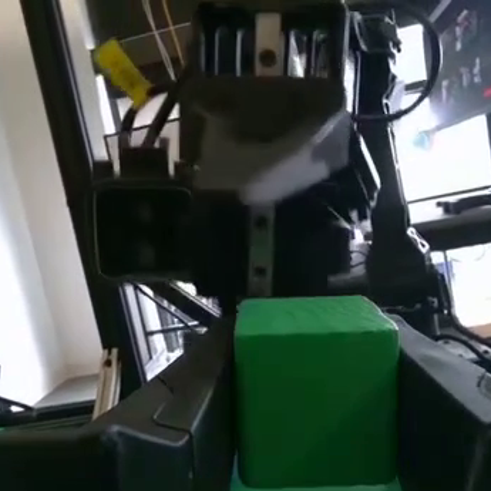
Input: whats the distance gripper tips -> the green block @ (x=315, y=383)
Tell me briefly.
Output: The Euclidean distance from the gripper fingertips to the green block @ (x=315, y=383) is 23 mm.
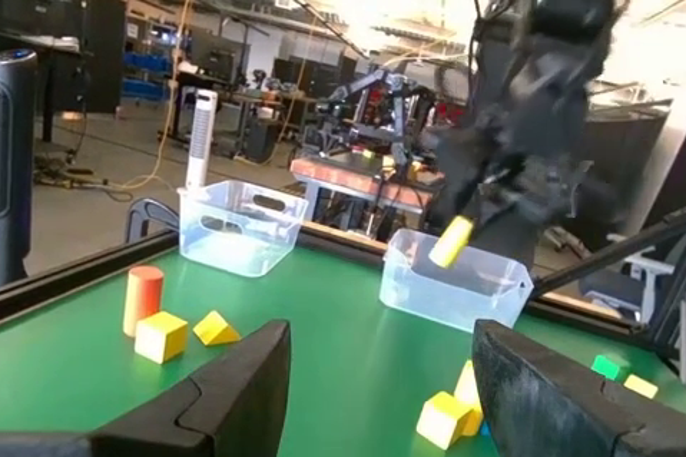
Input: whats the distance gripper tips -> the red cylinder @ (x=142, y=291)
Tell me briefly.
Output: The Euclidean distance from the gripper fingertips to the red cylinder @ (x=142, y=291) is 358 mm.
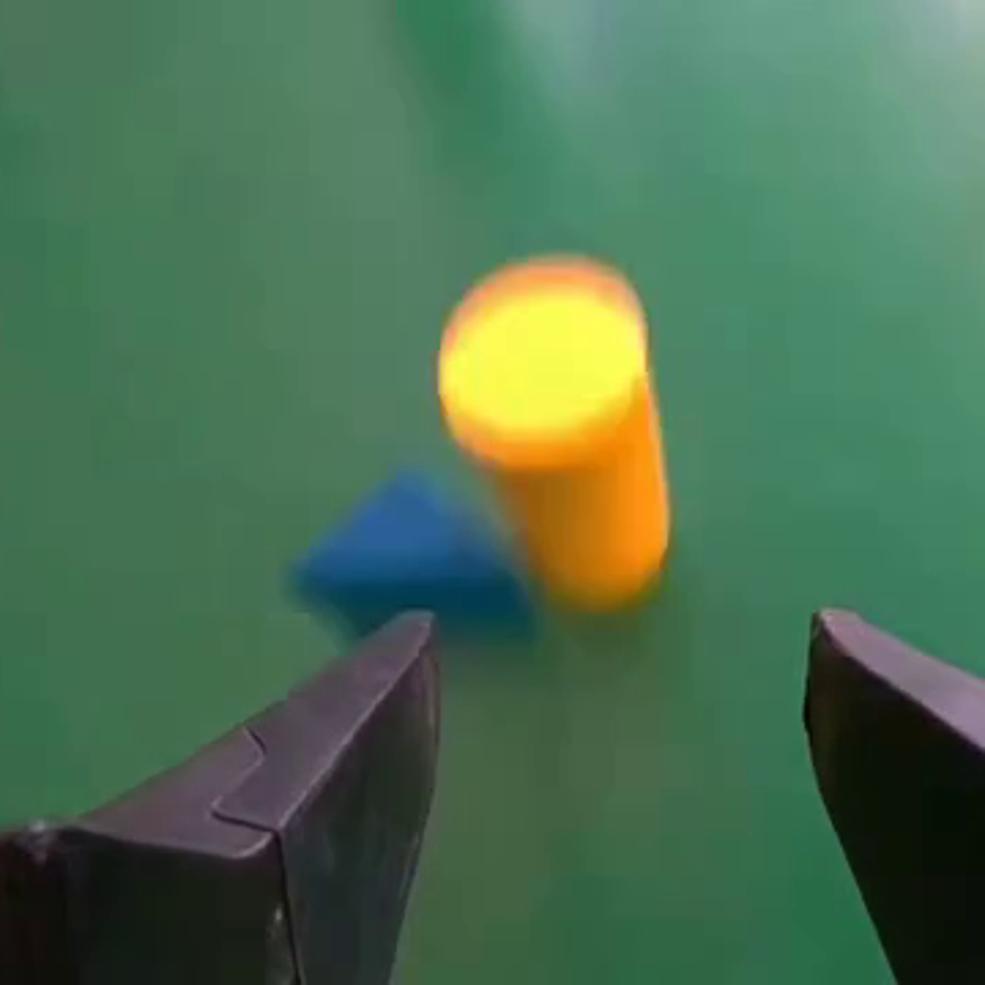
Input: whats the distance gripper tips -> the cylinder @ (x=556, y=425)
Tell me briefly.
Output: The Euclidean distance from the gripper fingertips to the cylinder @ (x=556, y=425) is 31 mm.
